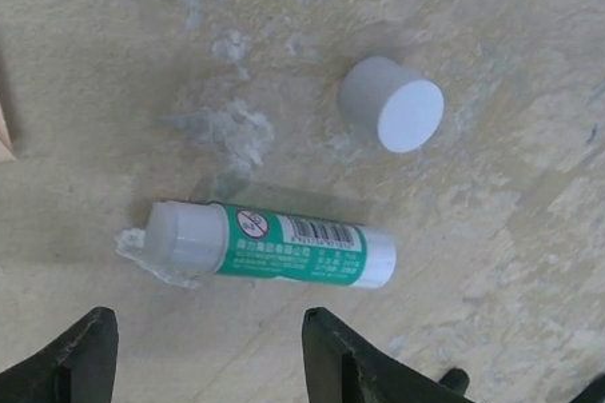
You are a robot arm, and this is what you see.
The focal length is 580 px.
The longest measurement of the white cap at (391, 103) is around 2.8cm.
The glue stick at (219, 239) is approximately 1.8cm in width.
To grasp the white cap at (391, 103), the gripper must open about 1.8cm.
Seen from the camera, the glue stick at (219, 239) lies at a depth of 15.3cm.
